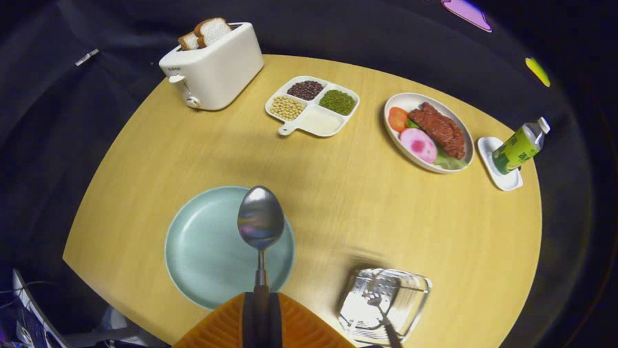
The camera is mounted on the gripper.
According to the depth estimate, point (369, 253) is 12.1 in from the camera.
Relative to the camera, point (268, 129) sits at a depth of 17.0 in.
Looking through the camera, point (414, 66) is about 19.7 in away.
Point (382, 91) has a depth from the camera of 19.4 in.
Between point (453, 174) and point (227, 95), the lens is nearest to point (453, 174).
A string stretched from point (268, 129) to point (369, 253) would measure 12.4 in.
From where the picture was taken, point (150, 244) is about 12.2 in away.
